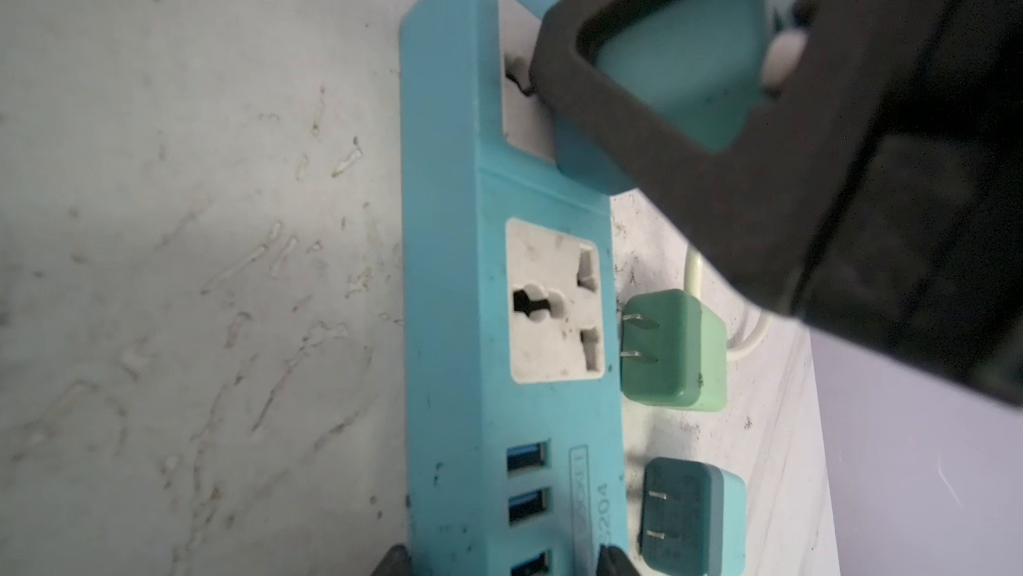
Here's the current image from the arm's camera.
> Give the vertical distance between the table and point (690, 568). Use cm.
about 2.1 cm
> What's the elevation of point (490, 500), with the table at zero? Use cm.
about 2.9 cm
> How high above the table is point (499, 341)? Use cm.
about 2.9 cm
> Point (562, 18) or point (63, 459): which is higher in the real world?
point (562, 18)
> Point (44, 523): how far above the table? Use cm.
about 0.0 cm
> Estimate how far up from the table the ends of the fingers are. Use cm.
about 2.1 cm
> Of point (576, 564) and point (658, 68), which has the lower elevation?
point (576, 564)
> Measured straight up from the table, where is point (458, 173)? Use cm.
about 2.3 cm
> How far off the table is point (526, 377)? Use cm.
about 3.0 cm
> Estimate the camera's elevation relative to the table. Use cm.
about 9.5 cm
